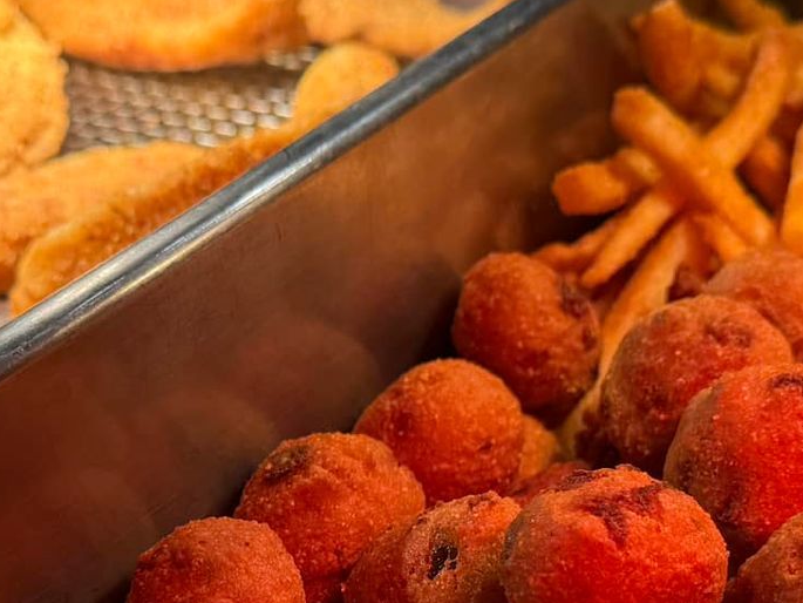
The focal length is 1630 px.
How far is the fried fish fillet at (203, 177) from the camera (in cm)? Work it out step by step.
Edges: (10, 288), (379, 51)
Real size ≈ 13.4 cm
Apparent size = √((379 - 10)² + (288 - 51)²) = 439 px
Distance = focal length · real size / apparent size = 1630 · 13.4 / 439 = 49.8 cm
